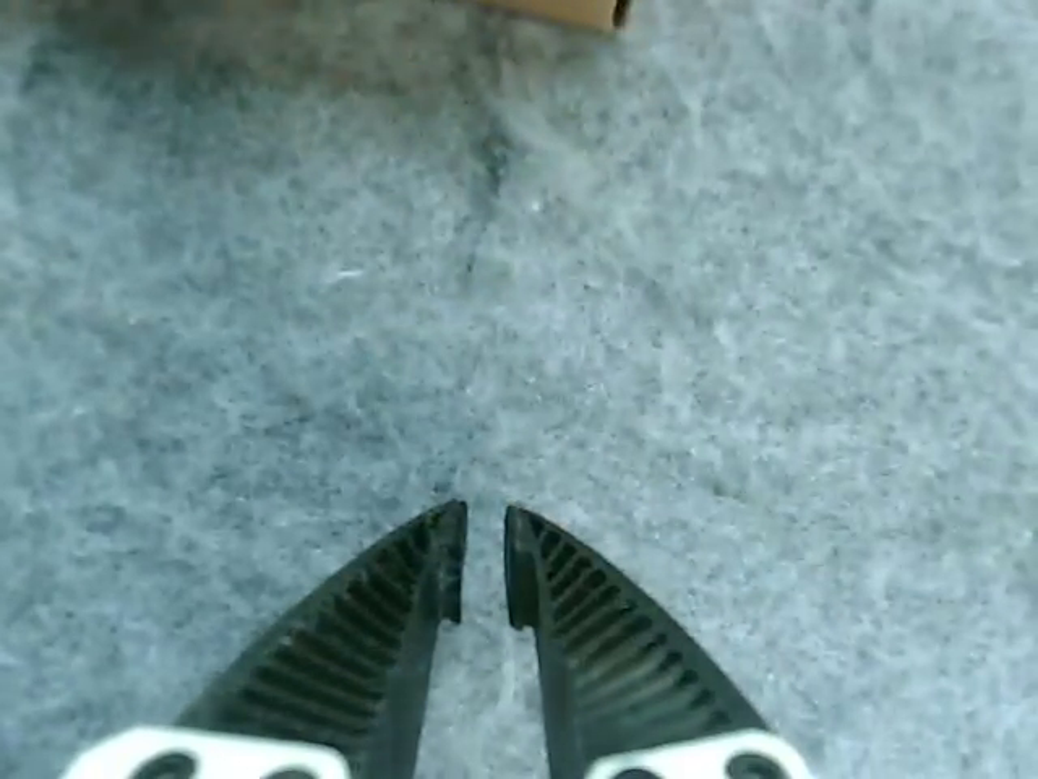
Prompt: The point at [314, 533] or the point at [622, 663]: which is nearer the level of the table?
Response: It's the point at [314, 533].

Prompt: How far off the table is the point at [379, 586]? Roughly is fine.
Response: Its height is 3 centimetres.

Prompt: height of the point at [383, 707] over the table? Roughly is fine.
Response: Its height is 5 centimetres.

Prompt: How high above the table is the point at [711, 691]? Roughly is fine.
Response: It's 5 centimetres up.

